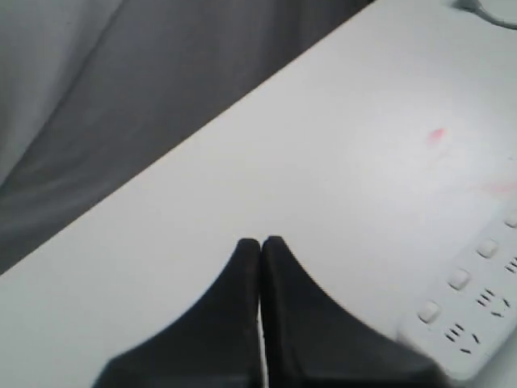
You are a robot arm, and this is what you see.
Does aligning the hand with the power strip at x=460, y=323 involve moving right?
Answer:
Yes.
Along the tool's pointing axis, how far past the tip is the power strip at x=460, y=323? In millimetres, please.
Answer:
174 mm.
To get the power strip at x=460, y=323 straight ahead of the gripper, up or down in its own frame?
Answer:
Down.
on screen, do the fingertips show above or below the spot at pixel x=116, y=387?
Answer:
Above.
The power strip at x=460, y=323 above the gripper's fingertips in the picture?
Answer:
No.
